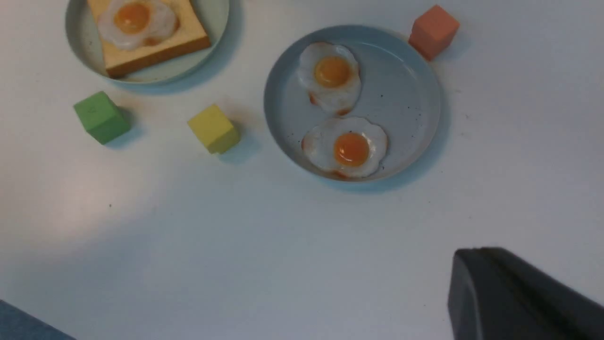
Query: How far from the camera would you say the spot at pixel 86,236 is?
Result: 43.2 centimeters
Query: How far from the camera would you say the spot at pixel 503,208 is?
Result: 43.3 centimeters
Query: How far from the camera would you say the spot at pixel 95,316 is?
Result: 40.7 centimeters
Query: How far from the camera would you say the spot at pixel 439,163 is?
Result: 45.1 centimeters
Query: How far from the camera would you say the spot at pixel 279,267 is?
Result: 41.8 centimeters
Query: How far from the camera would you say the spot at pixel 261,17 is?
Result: 51.5 centimeters
